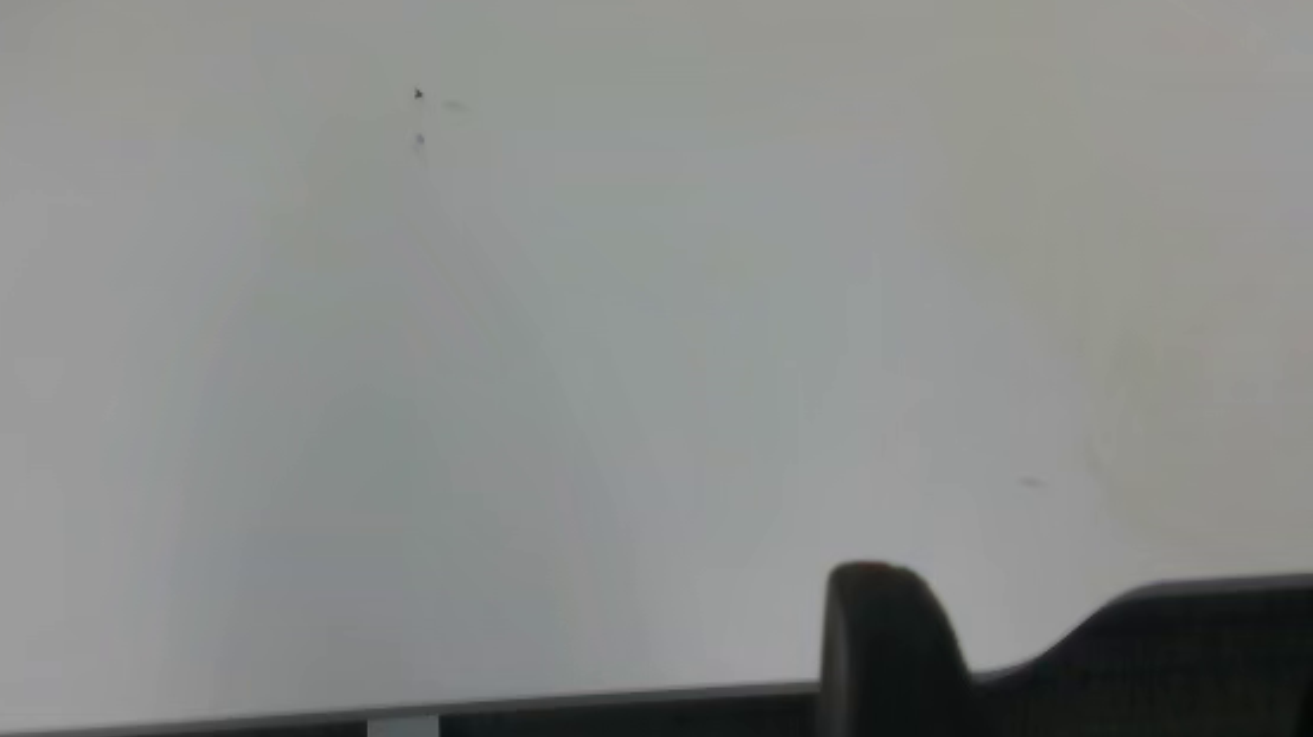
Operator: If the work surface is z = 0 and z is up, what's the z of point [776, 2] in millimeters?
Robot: 0
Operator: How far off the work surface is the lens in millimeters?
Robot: 470
